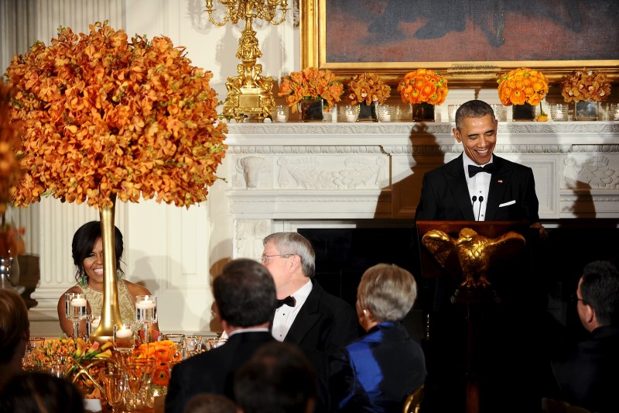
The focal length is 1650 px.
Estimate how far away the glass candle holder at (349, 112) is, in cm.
1040.6
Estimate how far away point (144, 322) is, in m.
6.574
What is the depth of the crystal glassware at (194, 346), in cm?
610.9
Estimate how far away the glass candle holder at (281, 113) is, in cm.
1047.7
